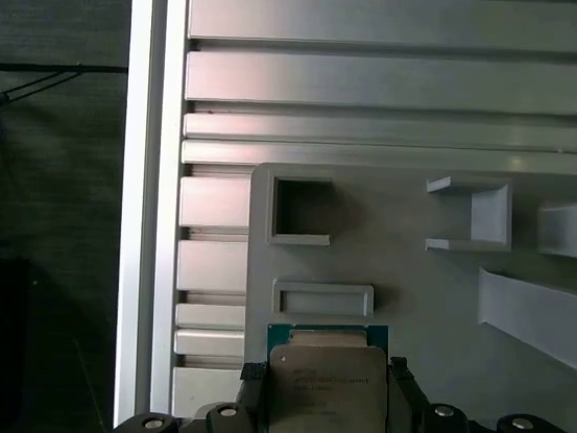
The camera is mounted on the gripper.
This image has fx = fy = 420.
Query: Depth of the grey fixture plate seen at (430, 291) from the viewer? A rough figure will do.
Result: 25 cm.
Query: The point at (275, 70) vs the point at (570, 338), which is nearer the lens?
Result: The point at (570, 338).
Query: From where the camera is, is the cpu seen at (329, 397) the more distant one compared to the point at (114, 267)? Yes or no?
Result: No.
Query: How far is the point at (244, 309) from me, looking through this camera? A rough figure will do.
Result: 26 cm.
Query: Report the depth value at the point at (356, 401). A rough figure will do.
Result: 15 cm.
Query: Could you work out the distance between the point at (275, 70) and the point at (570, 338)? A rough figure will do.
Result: 21 cm.
